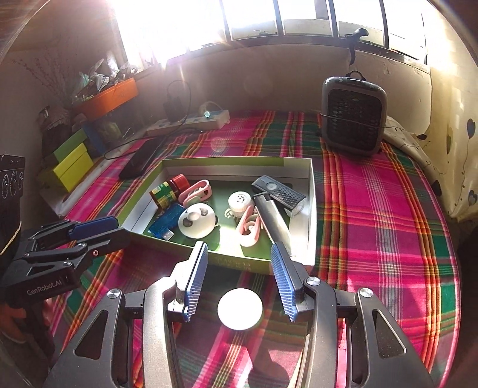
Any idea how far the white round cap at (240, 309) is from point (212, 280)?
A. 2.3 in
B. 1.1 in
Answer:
A
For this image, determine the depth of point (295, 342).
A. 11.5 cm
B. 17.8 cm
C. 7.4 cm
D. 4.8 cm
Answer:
A
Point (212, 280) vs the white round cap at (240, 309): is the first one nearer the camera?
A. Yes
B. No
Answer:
B
